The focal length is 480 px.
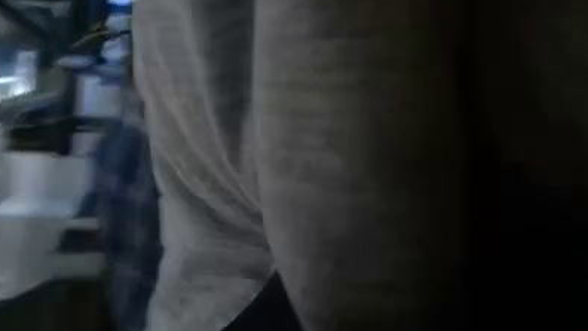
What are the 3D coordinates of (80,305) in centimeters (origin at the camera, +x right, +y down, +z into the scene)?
(-12.0, 7.9, 27.5)

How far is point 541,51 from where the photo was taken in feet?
0.250

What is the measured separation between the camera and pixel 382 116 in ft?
0.222

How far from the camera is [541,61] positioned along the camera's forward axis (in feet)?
0.250

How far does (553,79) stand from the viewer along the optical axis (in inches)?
3.02

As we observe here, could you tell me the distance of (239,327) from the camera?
0.210ft

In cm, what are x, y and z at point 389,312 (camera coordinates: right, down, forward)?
(1.3, 2.0, 6.6)

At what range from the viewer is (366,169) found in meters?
0.068

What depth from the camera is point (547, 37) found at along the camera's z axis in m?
0.076

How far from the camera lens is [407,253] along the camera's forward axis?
6.7 centimetres

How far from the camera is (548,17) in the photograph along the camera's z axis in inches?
2.96

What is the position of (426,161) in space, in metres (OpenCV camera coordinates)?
(0.019, -0.001, 0.069)
